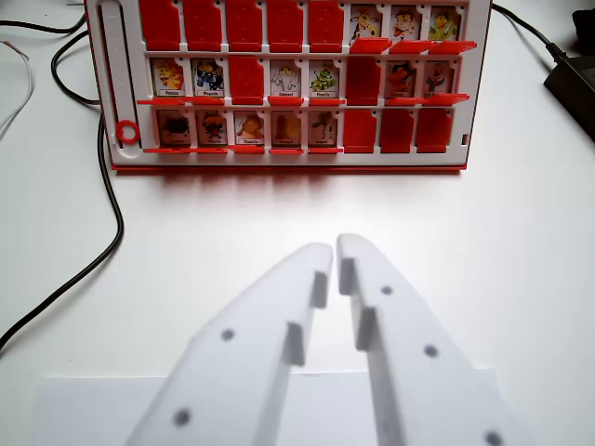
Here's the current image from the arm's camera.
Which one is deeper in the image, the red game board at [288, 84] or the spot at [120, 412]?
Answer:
the red game board at [288, 84]
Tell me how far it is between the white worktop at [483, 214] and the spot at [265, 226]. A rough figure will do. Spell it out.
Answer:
one hundred eighty-four millimetres
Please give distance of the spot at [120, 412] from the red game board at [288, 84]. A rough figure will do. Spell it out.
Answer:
two hundred fifty-nine millimetres
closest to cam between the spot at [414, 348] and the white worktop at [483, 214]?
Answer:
the spot at [414, 348]
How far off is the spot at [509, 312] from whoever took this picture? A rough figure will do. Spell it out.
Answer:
two hundred thirty-three millimetres
